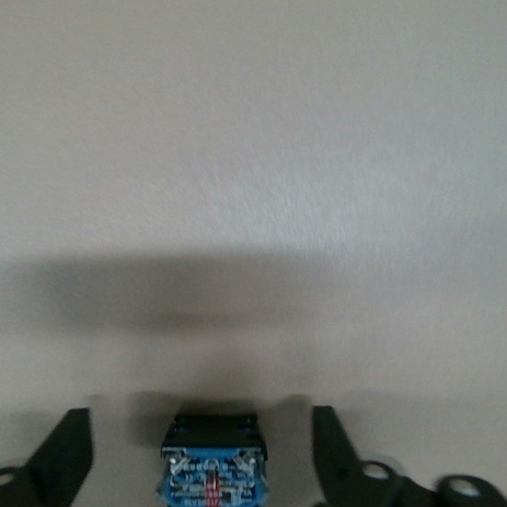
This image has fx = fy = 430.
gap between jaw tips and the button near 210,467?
That's about 2.7 cm.

